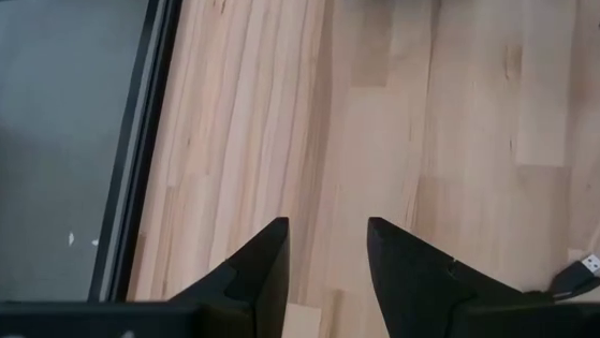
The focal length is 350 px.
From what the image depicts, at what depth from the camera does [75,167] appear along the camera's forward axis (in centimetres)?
178.5

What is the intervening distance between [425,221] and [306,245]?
0.451 feet

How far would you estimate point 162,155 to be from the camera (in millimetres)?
514

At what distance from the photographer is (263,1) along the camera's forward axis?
50.1cm

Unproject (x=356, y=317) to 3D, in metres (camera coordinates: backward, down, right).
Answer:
(-0.376, 0.162, 0.062)

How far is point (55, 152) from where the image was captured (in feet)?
6.11

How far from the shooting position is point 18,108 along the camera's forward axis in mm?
2044

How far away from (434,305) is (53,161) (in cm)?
224.9

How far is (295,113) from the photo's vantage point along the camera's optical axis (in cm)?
44.9

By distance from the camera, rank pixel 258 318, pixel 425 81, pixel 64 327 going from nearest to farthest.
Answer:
pixel 64 327
pixel 258 318
pixel 425 81

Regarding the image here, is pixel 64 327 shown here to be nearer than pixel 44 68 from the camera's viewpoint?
Yes

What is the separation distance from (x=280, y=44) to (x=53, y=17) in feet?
7.57

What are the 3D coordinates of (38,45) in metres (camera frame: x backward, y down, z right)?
(-2.090, -0.748, -1.588)

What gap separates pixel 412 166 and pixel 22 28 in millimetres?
2747

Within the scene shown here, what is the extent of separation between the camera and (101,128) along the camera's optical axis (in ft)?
5.82

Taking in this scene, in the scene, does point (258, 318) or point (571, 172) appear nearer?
point (258, 318)

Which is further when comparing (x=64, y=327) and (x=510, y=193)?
(x=510, y=193)

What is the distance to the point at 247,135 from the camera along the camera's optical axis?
469mm

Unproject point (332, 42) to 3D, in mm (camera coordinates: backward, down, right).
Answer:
(-450, -163, 41)

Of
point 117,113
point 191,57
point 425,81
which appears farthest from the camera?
point 117,113

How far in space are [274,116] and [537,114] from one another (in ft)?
0.97

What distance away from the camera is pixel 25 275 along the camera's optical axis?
1.77m

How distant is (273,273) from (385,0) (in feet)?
1.45
